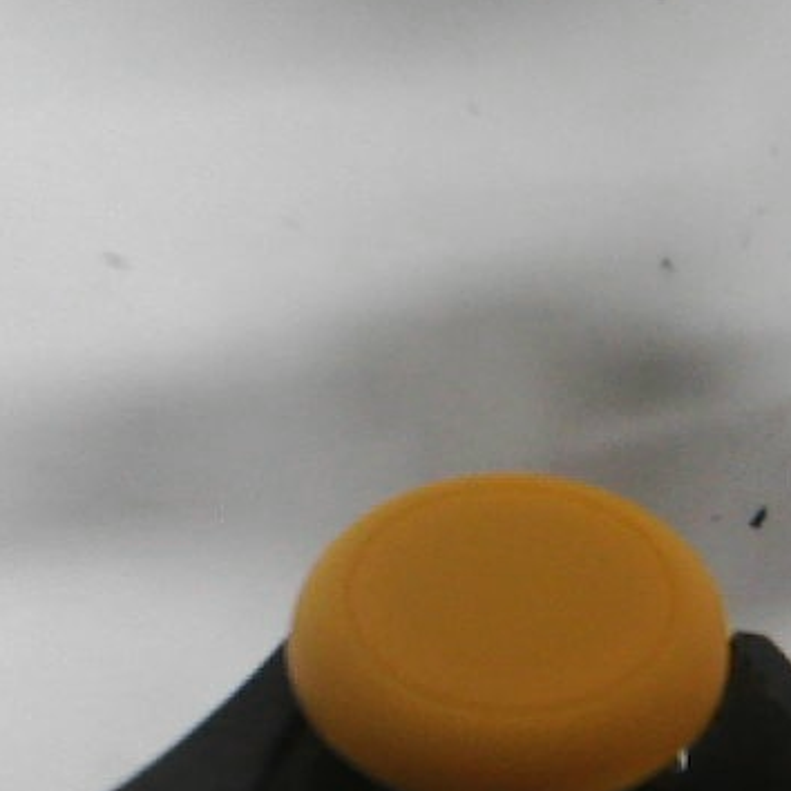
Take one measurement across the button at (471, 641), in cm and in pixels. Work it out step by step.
Real size ≈ 3.7 cm
Edges: (289, 641), (727, 641)
Size in the image = 727 - 289 = 438 px
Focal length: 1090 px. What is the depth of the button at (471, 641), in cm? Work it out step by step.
Depth = focal length * real size / size in the image = 1090 * 3.7 / 438 = 9.2 cm
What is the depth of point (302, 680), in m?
0.090
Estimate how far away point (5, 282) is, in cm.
12.5
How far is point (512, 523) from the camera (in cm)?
10.2
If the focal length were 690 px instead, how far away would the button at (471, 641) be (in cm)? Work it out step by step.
Depth = focal length * real size / size in the image = 690 * 3.7 / 438 = 5.8 cm
